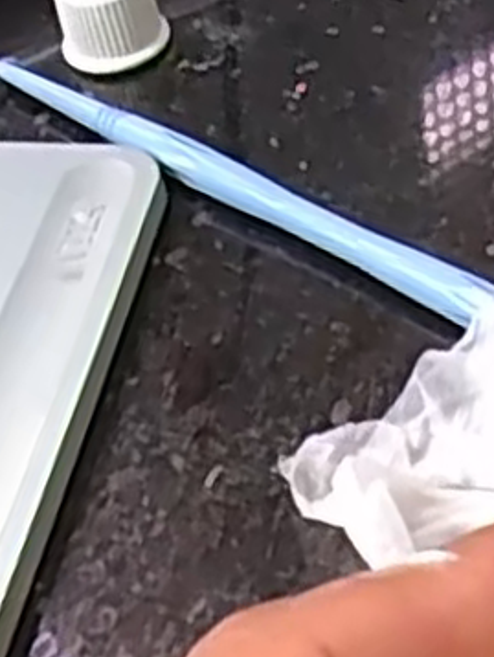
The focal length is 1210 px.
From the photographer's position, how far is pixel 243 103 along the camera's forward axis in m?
0.212

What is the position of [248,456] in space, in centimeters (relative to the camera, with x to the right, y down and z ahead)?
(0.0, 1.6, 16.2)

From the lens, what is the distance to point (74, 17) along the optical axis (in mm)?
220

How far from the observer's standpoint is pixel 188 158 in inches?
7.71

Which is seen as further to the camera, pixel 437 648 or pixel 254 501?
pixel 254 501

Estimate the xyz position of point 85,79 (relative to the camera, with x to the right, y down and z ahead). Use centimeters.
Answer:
(-3.0, -4.7, 22.6)

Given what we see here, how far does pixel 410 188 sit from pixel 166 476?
2.45 inches

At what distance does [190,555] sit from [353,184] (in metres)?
0.069

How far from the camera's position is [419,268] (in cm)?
17.2

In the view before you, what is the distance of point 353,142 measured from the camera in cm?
20.1

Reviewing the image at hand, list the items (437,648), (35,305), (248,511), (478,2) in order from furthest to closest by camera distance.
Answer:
(478,2) > (35,305) > (248,511) > (437,648)

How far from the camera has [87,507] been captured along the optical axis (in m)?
0.161

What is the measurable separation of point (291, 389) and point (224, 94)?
6.9cm

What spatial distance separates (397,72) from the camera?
212 millimetres

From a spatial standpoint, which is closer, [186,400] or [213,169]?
[186,400]

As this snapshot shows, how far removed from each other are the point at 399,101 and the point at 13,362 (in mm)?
80

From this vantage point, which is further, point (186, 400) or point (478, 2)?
point (478, 2)

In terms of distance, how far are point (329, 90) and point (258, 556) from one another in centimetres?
9.3

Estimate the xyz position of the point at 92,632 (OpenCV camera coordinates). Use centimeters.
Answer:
(-1.8, 3.5, 15.0)

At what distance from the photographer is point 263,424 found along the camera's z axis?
16.5 centimetres

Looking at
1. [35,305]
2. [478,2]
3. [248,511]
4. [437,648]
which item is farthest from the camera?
[478,2]

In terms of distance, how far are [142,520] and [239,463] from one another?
0.046 feet

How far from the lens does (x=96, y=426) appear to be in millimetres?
170
